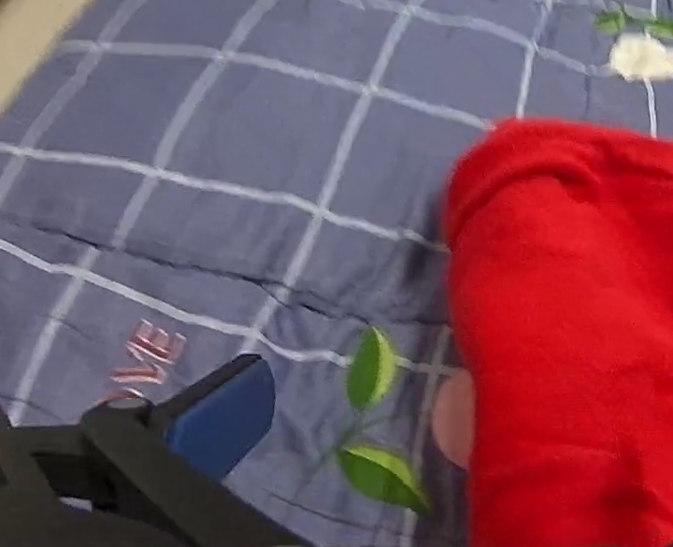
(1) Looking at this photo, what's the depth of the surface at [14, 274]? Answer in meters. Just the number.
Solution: 0.243
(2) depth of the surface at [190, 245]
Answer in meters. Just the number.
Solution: 0.255
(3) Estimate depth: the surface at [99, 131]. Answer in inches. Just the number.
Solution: 11.1
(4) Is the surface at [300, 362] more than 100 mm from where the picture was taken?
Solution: yes
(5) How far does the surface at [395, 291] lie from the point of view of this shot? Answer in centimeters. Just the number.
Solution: 25.2
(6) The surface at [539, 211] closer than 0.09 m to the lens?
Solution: no
